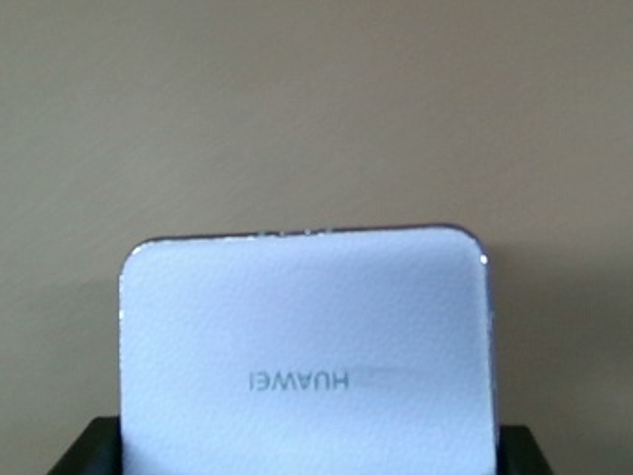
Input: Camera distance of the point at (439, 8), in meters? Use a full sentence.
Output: The point at (439, 8) sits 0.203 m from the camera.
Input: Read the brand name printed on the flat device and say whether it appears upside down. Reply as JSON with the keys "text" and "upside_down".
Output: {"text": "HUAWEI", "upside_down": true}
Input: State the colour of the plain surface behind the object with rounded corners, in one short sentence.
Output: The surface is a dull brownish beige.
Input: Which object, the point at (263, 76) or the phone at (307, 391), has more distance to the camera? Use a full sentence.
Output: Of the point at (263, 76) and the phone at (307, 391), the camera is farther from the point at (263, 76).
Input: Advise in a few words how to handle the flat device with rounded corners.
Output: Grip gently by its sides; avoid dropping it.
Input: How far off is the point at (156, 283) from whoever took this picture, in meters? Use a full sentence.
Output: The point at (156, 283) lies at roughly 0.147 m from the camera.
